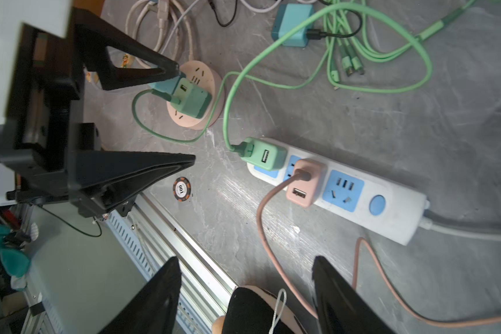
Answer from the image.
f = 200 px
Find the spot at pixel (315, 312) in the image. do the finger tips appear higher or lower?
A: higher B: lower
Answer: A
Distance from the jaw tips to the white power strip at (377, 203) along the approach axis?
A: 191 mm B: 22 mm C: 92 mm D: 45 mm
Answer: C
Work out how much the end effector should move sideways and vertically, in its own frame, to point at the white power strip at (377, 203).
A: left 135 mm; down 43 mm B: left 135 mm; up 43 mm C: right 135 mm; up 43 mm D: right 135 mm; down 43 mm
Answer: D
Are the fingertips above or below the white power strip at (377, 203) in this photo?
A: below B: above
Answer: A
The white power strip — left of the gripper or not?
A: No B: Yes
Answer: A
